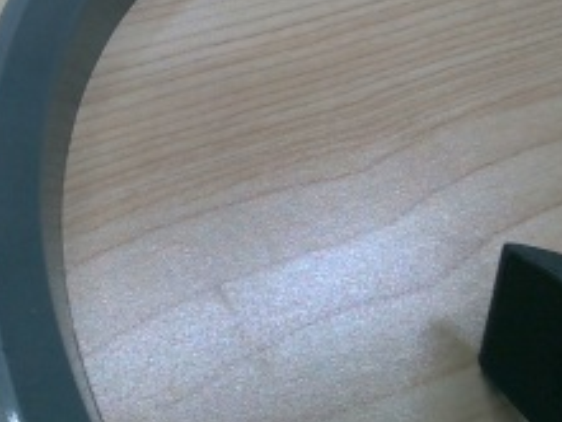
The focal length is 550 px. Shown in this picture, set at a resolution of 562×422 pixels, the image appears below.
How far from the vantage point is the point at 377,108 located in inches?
5.25

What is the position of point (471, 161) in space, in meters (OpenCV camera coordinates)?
(0.040, -0.011, 0.130)

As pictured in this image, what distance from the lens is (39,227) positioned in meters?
0.076

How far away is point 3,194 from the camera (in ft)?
0.247

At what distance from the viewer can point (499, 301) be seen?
93 mm

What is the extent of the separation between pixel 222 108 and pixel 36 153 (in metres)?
0.053

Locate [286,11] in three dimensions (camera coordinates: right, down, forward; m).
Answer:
(0.000, -0.050, 0.144)

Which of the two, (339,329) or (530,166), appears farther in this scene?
(530,166)

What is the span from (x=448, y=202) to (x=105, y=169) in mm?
73

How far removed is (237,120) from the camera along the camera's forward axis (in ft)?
0.412

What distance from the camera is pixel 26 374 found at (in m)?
0.064

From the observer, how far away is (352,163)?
125 millimetres

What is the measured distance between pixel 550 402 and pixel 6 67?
97 millimetres

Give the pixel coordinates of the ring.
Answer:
(11, 255)

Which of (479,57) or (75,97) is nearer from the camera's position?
(75,97)

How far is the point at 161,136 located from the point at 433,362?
0.071 m

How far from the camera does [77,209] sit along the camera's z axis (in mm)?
108

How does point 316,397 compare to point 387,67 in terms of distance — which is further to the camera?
point 387,67
